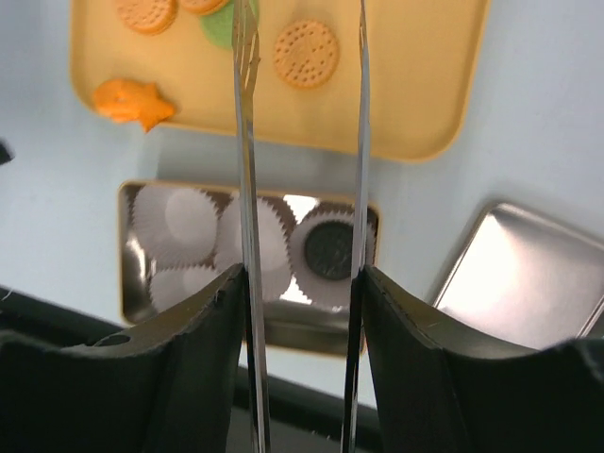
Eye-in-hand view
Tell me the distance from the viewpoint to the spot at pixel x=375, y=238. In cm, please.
~27 cm
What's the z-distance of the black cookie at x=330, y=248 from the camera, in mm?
~281 mm
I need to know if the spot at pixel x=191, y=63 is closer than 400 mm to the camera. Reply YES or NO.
YES
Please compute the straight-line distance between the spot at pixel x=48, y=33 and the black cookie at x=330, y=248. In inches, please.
~11 in
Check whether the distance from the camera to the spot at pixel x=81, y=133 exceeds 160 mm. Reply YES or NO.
YES
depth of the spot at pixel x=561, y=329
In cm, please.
~28 cm
